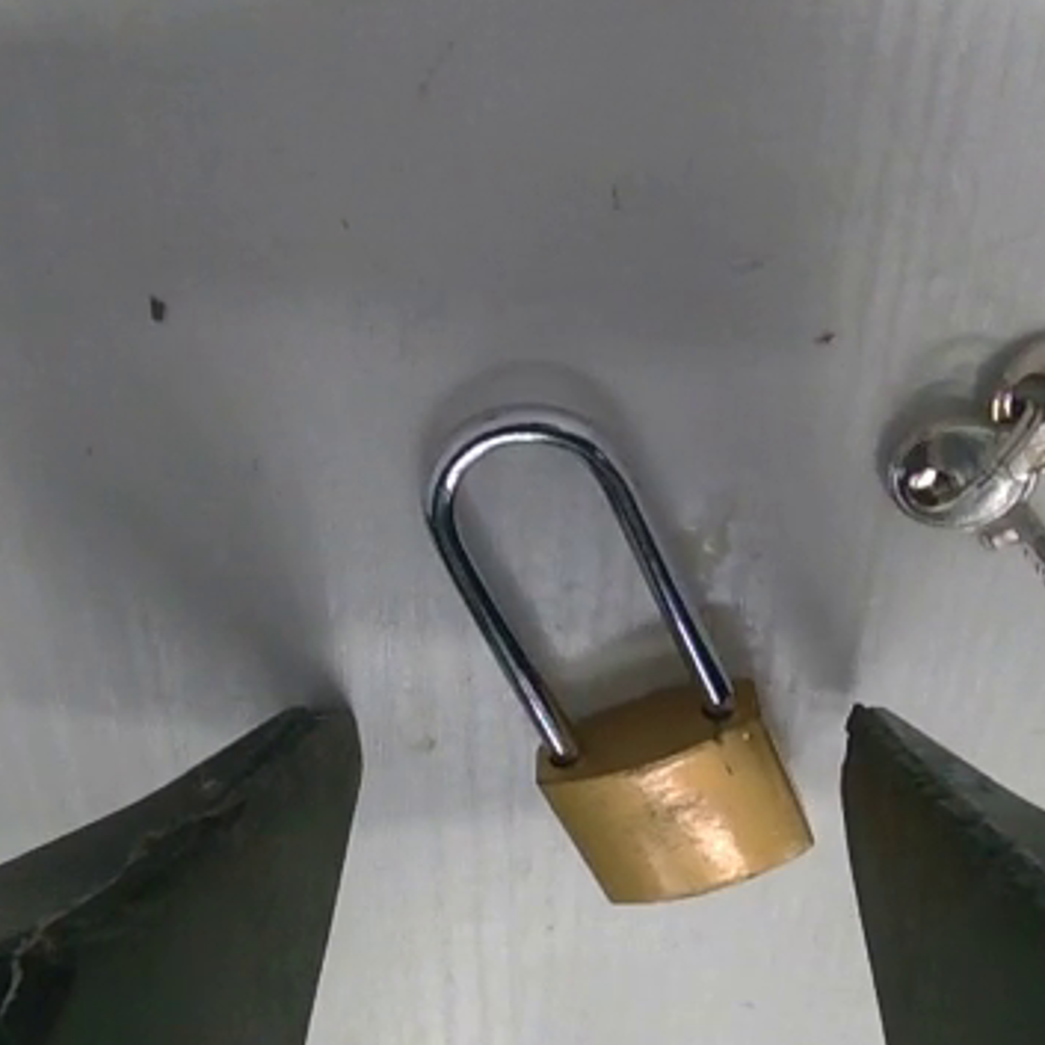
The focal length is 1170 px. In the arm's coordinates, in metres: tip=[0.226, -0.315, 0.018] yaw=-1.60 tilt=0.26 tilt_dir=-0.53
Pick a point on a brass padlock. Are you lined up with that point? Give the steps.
Brass padlock: pixel (670, 794)
Where the gripper would land: (591, 726)
Offset right in the picture: about 0.008 m
Offset up in the picture: about -0.005 m
Picture right, in the arm's axes = (cos(yaw), sin(yaw)) = (cos(-1.60), sin(-1.60)) = (-0.029, -1.000)
Picture up, in the arm's axes = (-sin(yaw), cos(yaw)) = (1.000, -0.029)
Move = offset right * picture right + offset up * picture up = 0.008 * (-0.029, -1.000) + (-0.005) * (1.000, -0.029) = (-0.005, -0.008) m
New position = tip + move = (0.226, -0.315) + (-0.005, -0.008) = (0.221, -0.323) m
Distance to move = sqrt((-0.005)^2 + (-0.008)^2) = 0.009 m
Lined up (within 0.02 m)? 0.009 < 0.02, so yes
